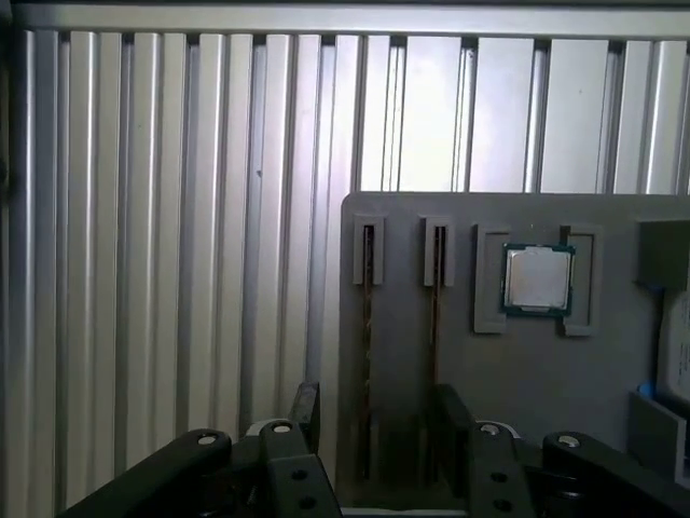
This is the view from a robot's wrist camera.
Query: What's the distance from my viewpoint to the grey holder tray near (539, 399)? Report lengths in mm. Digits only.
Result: 235
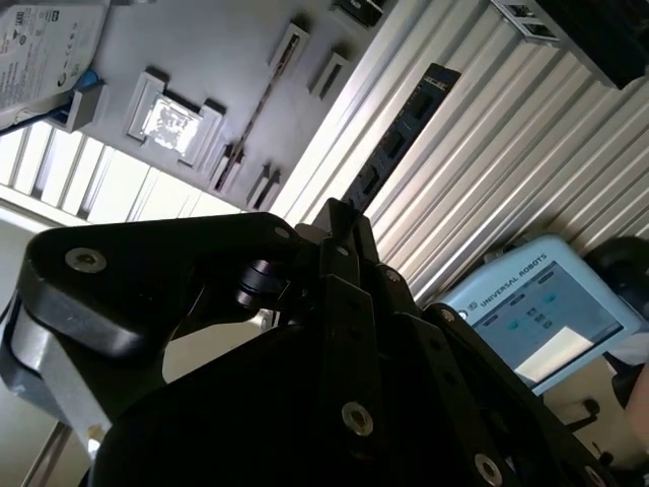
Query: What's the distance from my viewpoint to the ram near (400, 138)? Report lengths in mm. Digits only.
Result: 144
